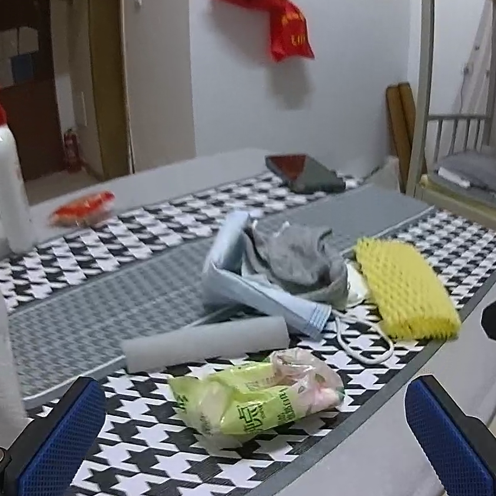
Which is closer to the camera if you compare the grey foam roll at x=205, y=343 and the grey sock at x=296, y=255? The grey foam roll.
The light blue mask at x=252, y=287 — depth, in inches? Roughly 9.6 in.
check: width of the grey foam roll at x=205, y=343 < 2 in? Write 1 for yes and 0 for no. 1
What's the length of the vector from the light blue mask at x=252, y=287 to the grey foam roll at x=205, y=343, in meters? Roughly 0.049 m.
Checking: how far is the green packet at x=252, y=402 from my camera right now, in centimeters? Roughly 16.7 cm.
